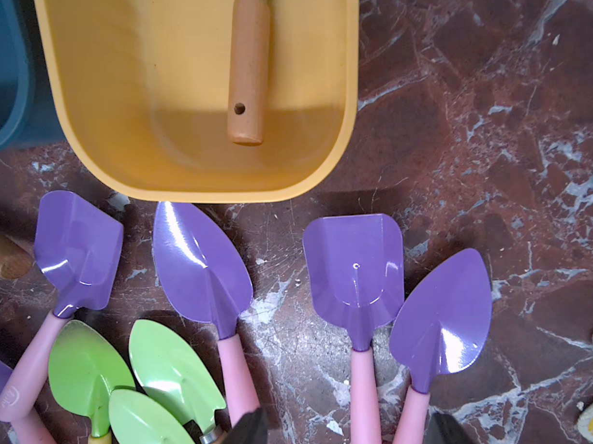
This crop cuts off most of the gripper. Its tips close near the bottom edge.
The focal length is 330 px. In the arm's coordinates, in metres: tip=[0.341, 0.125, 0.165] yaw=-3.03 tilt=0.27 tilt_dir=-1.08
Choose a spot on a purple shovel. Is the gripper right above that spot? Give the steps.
Purple shovel: pixel (353, 247)
Going straight down, the gripper lands at: (367, 271)
Gap right in the image ≈ -0.010 m
Gap up in the image ≈ 0.016 m
Image right, in the arm's axes = (cos(yaw), sin(yaw)) = (cos(-3.03), sin(-3.03)) = (-0.994, -0.111)
Image up, in the arm's axes = (-sin(yaw), cos(yaw)) = (0.111, -0.994)
Move = gap right · image right + gap up · image up = -0.010 · (-0.994, -0.111) + 0.016 · (0.111, -0.994) = (0.012, -0.015) m
Goal = tip + move = (0.341, 0.125) + (0.012, -0.015) = (0.353, 0.110) m
Distance to move = √(0.012² + (-0.015)²) = 0.019 m
Lined up (within 0.02 m)? 0.019 < 0.02, so yes
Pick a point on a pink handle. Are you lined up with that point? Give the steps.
Pink handle: pixel (28, 378)
Going straight down, the gripper lands at: (367, 271)
Gap right in the image ≈ -0.282 m
Gap up in the image ≈ -0.096 m
Image right, in the arm's axes = (cos(yaw), sin(yaw)) = (cos(-3.03), sin(-3.03)) = (-0.994, -0.111)
Image up, in the arm's axes = (-sin(yaw), cos(yaw)) = (0.111, -0.994)
Move = gap right · image right + gap up · image up = -0.282 · (-0.994, -0.111) + (-0.096) · (0.111, -0.994) = (0.270, 0.127) m
Goal = tip + move = (0.341, 0.125) + (0.270, 0.127) = (0.611, 0.252) m
Distance to move = √(0.270² + 0.127²) = 0.298 m
Lined up (within 0.02 m)? 0.298 ≥ 0.02, so no
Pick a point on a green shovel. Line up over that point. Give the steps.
Green shovel: pixel (89, 370)
Going straight down, the gripper lands at: (367, 271)
Gap right in the image ≈ -0.241 m
Gap up in the image ≈ -0.096 m
Image right, in the arm's axes = (cos(yaw), sin(yaw)) = (cos(-3.03), sin(-3.03)) = (-0.994, -0.111)
Image up, in the arm's axes = (-sin(yaw), cos(yaw)) = (0.111, -0.994)
Move = gap right · image right + gap up · image up = -0.241 · (-0.994, -0.111) + (-0.096) · (0.111, -0.994) = (0.229, 0.122) m
Goal = tip + move = (0.341, 0.125) + (0.229, 0.122) = (0.570, 0.247) m
Distance to move = √(0.229² + 0.122²) = 0.259 m
Lined up already (within 0.02 m)? 0.259 ≥ 0.02, so no
